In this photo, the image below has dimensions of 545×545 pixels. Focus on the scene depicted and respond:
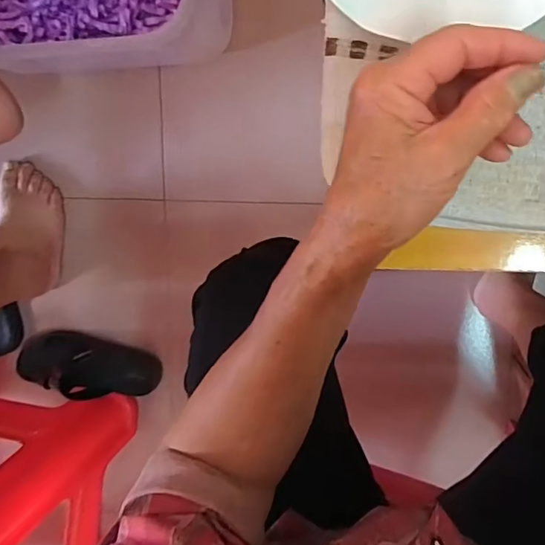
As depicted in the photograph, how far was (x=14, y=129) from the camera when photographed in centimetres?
59.8

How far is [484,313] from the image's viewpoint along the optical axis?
759mm

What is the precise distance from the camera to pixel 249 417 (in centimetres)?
32.1

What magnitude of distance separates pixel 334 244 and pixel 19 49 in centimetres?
65.0

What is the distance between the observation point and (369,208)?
0.222 meters

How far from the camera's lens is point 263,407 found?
0.320m

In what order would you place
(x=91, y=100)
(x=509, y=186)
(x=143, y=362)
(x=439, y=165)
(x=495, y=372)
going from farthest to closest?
(x=143, y=362) > (x=91, y=100) > (x=495, y=372) > (x=509, y=186) > (x=439, y=165)

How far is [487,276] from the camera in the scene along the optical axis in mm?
743

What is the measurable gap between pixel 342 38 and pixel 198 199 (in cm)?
60.5

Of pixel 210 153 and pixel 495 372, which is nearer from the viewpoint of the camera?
pixel 495 372

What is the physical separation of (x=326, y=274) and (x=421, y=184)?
68 mm

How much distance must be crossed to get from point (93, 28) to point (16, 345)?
55.7 centimetres

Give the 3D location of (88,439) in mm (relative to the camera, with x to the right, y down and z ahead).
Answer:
(-282, 257, 853)

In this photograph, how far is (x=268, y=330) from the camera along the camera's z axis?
0.957ft

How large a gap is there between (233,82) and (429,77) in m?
0.655

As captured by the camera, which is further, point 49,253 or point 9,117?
point 49,253

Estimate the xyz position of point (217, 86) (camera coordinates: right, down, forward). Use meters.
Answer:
(-0.088, -0.307, 0.806)

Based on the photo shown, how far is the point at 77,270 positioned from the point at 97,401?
0.228 m

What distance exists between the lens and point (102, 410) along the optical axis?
89.6 cm

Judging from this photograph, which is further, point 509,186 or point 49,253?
point 49,253

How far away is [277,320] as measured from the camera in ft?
0.926

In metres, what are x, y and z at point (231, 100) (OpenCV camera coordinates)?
(-0.066, -0.292, 0.824)

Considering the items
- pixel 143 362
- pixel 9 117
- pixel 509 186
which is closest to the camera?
pixel 509 186
